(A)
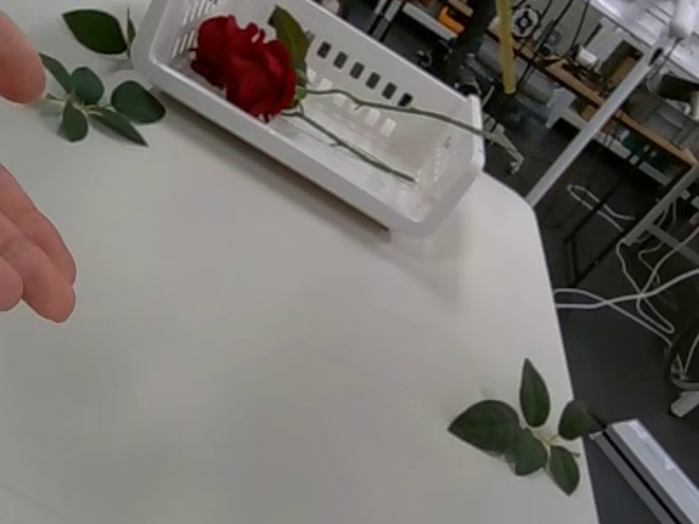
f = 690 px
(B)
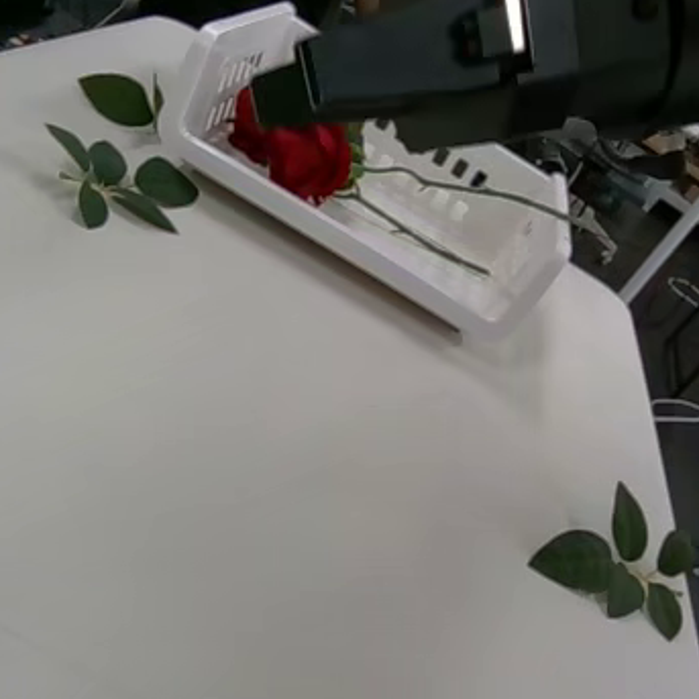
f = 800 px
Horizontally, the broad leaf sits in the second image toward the left.
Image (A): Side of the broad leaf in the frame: left.
